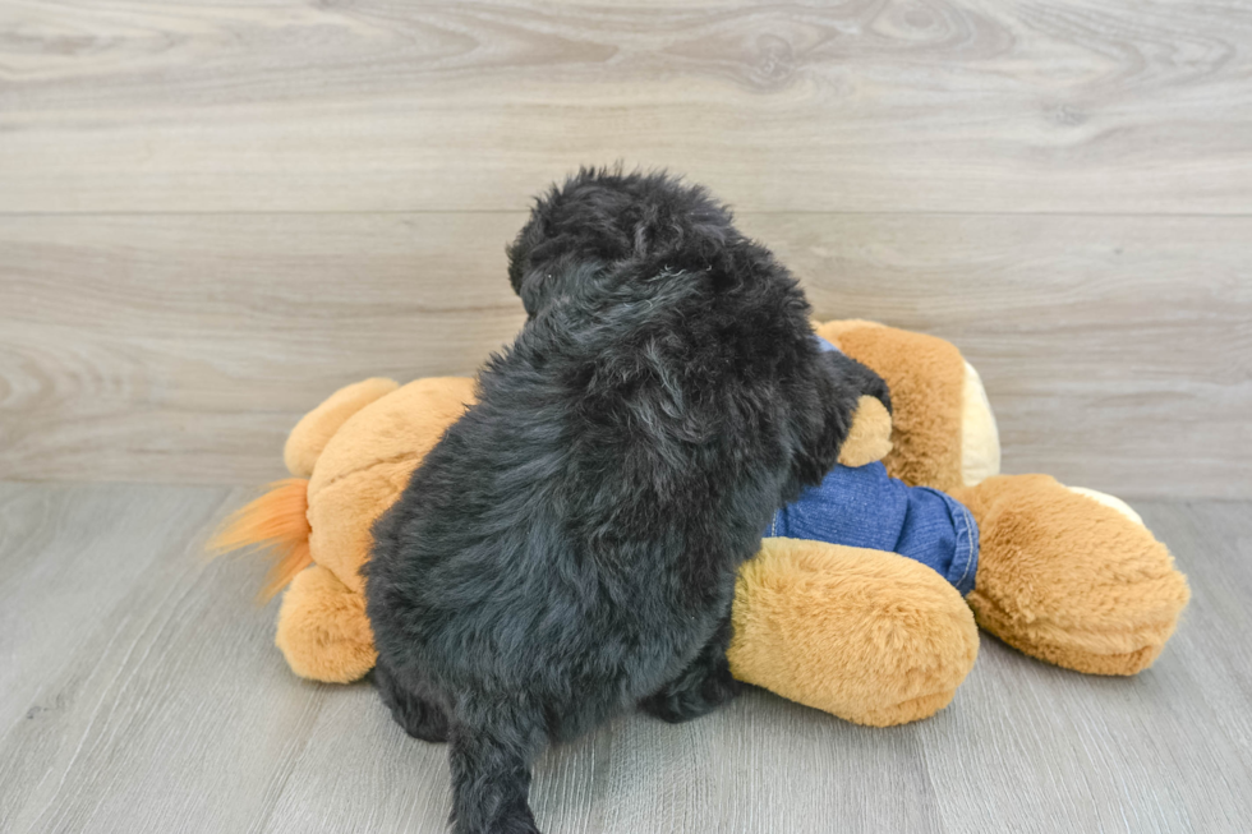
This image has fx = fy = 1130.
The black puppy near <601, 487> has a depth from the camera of 18.9 inches.
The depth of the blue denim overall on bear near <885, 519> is 23.2 inches.
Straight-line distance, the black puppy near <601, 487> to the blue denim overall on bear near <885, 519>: 7.2 inches.
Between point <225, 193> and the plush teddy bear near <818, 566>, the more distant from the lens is point <225, 193>.
